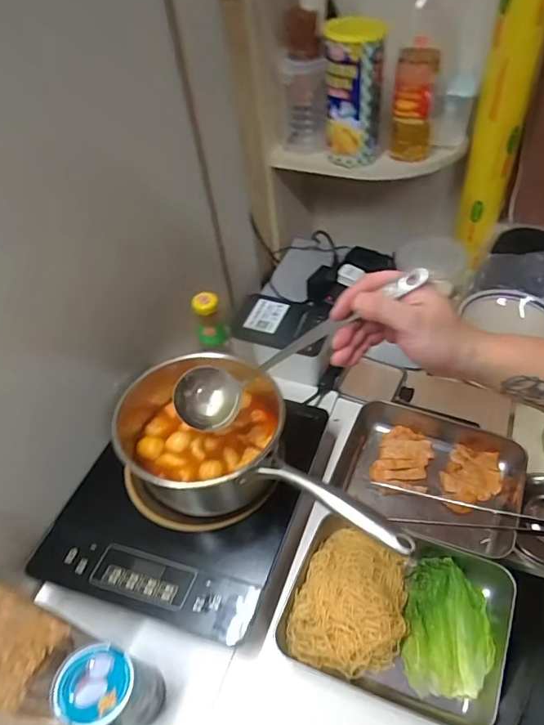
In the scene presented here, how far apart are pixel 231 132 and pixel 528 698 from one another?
97.2 centimetres

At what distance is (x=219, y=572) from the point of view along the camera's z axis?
519 millimetres

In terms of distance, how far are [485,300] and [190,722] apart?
80.1cm

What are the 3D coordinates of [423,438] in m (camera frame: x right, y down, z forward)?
(0.241, 0.127, 0.681)

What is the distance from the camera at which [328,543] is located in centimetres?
56.0

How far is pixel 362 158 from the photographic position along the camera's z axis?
944 millimetres

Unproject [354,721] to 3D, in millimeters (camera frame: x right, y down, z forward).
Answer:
(94, 416, 442)

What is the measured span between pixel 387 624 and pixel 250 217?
84.4 cm

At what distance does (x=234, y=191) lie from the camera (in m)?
1.016

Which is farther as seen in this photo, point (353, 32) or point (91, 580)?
point (353, 32)

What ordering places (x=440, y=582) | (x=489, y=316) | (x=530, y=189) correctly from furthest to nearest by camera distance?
(x=530, y=189)
(x=489, y=316)
(x=440, y=582)

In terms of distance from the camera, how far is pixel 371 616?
1.534 feet

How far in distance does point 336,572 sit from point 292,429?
0.229 metres

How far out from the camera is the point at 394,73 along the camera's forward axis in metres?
0.937

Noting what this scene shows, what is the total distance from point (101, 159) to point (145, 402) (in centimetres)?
50.7

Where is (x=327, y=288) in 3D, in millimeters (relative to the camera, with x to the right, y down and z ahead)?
(120, -124, 952)

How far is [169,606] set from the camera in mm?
493

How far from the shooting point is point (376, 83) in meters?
0.884

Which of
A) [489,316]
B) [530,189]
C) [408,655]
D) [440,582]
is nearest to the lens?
[408,655]

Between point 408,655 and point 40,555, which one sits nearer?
point 408,655

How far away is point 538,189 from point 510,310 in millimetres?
379

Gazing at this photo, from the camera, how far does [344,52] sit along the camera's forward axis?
2.847 ft
